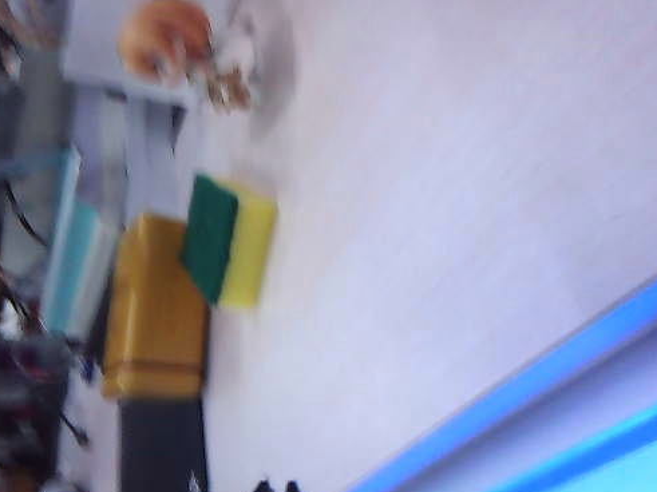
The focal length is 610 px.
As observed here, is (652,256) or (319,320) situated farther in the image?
(319,320)

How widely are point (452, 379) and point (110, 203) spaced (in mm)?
518

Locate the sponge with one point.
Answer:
(228,245)

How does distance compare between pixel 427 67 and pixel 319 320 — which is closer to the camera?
pixel 427 67

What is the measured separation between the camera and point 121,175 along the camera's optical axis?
0.66 metres

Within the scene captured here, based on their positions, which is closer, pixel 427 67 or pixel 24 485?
pixel 427 67

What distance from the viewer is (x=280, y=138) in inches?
15.33

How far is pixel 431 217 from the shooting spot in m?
0.23

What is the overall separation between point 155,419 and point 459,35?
496 mm

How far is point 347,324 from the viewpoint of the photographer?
281mm

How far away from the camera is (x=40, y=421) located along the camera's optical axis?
1529mm

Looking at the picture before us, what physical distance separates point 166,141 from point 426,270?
0.53m

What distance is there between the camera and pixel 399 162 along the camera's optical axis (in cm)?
25.8

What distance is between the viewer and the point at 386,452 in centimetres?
24.0

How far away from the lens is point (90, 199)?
0.64 metres

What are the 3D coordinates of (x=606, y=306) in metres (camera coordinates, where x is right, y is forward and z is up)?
(0.073, 0.159, -0.016)

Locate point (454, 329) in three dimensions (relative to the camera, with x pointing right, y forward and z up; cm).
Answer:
(4.4, 21.2, -2.9)

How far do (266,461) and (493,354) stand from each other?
0.20 m
